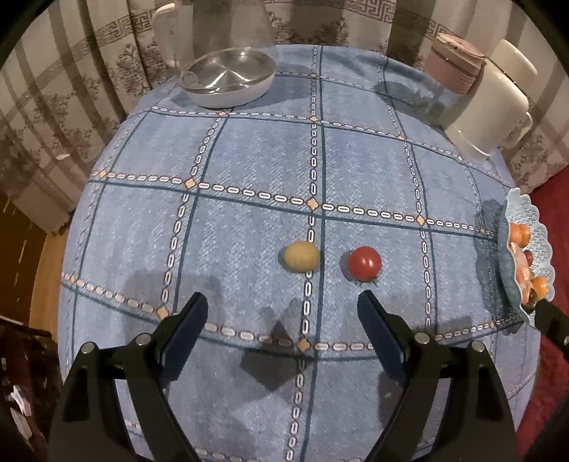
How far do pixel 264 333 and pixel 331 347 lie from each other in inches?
2.29

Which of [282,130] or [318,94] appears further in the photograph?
[318,94]

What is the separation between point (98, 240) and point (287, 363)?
0.227m

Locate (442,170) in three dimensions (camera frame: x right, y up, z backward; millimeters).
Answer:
(228, 90, -241)

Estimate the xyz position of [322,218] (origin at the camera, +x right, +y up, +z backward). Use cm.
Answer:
(3.8, 1.5, -20.8)

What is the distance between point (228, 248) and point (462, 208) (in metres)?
0.298

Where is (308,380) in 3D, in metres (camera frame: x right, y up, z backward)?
(0.022, -0.123, -0.153)

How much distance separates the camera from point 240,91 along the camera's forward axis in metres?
0.246

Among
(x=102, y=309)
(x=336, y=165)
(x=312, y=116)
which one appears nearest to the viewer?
(x=102, y=309)

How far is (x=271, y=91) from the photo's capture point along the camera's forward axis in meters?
0.288

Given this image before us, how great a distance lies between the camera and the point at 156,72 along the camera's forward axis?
1.088ft

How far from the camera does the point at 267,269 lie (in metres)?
0.187

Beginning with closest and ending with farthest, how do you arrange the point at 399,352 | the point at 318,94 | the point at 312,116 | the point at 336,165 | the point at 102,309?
the point at 399,352, the point at 102,309, the point at 336,165, the point at 312,116, the point at 318,94

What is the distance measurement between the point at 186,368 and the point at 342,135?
0.305 metres

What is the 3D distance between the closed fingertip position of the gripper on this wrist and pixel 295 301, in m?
0.054

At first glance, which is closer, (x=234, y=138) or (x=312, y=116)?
(x=234, y=138)

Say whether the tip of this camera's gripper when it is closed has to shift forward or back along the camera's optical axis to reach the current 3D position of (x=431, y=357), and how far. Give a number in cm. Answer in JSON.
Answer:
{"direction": "back", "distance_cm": 7.4}

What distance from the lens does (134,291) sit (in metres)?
0.167

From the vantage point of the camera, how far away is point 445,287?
0.606 feet

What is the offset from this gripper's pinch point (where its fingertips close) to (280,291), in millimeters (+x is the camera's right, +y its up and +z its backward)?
(-2, -14, -51)

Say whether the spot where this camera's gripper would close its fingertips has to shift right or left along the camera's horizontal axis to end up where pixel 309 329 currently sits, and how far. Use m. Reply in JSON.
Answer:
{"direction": "right", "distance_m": 0.023}

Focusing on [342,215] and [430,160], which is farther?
[430,160]

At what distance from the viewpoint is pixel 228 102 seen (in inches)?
10.22

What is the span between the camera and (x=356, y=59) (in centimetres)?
29.1

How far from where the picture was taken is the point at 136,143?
219 mm

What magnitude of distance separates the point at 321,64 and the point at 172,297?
42.4cm
